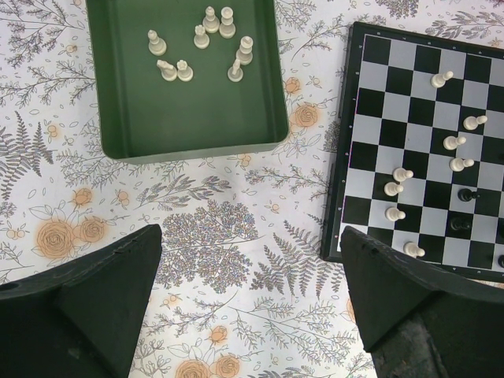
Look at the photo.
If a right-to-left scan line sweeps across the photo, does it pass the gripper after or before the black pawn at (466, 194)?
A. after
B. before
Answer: A
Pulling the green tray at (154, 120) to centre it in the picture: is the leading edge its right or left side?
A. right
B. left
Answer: A
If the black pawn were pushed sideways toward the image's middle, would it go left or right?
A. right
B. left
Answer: B
